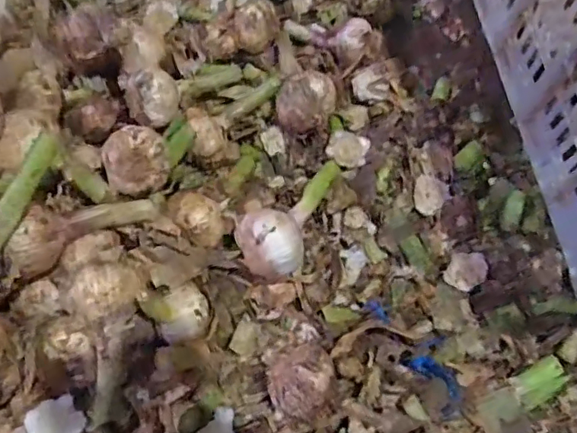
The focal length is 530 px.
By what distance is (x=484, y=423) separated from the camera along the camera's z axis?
17.08 inches

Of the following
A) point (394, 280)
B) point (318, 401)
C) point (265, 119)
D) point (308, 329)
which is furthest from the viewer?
point (265, 119)

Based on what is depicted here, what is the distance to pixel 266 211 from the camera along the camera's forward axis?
427mm

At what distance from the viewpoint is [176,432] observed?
0.373 m

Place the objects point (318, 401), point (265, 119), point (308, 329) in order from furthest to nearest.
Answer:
point (265, 119)
point (308, 329)
point (318, 401)

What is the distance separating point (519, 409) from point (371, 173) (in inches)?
9.16

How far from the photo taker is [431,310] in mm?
462

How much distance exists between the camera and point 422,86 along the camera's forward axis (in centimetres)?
55.6

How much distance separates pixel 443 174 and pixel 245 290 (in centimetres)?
21.7

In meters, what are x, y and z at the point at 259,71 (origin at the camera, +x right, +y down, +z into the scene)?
(-0.030, -0.148, 0.546)

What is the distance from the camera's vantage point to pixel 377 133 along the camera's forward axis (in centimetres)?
52.7

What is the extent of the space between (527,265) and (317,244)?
0.181 m

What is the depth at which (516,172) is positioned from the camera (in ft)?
1.646

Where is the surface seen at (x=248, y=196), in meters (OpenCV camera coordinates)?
(-0.037, -0.018, 0.488)

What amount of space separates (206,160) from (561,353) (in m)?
0.346

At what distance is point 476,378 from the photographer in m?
0.442

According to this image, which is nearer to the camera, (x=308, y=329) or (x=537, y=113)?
(x=308, y=329)

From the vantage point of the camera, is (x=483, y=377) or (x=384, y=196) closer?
(x=483, y=377)

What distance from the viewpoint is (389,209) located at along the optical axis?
1.611ft

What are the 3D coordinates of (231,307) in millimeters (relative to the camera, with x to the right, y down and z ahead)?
(-48, 76, 449)

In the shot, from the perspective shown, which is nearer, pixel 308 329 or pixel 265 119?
pixel 308 329

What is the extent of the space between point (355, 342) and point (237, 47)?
1.005ft

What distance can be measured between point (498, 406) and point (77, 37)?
0.481m
